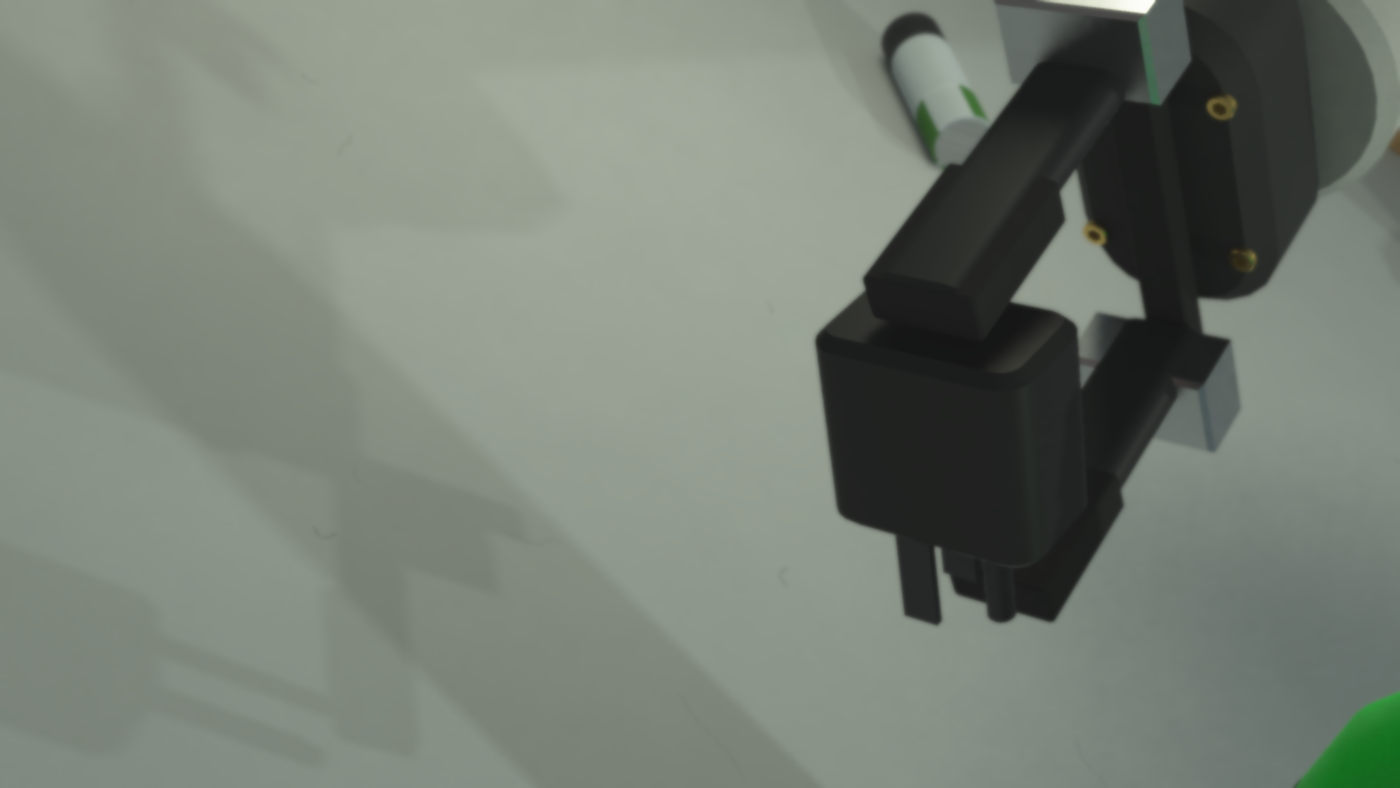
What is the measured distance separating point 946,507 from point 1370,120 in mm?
116

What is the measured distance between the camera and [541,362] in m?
0.49

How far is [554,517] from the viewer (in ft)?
1.47

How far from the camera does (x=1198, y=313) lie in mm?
389

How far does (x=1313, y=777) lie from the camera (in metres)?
0.31

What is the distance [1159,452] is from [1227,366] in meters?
0.21

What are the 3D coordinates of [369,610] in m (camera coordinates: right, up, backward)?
(-0.062, -0.041, -0.400)

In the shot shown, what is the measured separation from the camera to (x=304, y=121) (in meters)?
0.53

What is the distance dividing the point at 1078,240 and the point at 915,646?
0.25 meters

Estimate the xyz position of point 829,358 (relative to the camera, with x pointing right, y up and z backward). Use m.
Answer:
(0.020, 0.005, -0.320)

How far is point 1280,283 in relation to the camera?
0.73 meters

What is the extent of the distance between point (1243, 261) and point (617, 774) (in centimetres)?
14.7

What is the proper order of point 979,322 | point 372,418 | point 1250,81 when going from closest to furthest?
point 979,322
point 1250,81
point 372,418

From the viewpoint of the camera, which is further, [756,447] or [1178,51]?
[756,447]

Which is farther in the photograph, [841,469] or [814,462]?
[814,462]

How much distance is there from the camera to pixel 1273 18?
1.159 feet

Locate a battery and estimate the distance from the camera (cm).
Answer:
[934,87], 68.5 cm

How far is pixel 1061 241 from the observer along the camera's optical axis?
2.215 ft
